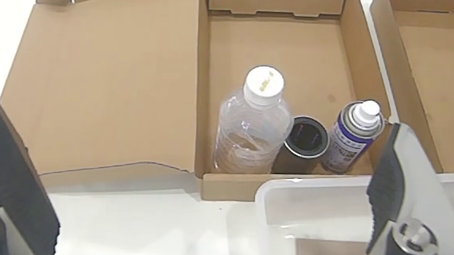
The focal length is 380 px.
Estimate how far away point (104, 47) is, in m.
0.517
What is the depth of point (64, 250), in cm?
40.3
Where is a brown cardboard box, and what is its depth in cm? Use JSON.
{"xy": [120, 79], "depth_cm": 47.5}
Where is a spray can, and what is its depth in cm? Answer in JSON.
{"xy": [360, 123], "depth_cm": 36.9}
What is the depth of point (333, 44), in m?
0.552
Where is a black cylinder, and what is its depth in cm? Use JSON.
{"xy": [307, 142], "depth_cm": 40.6}
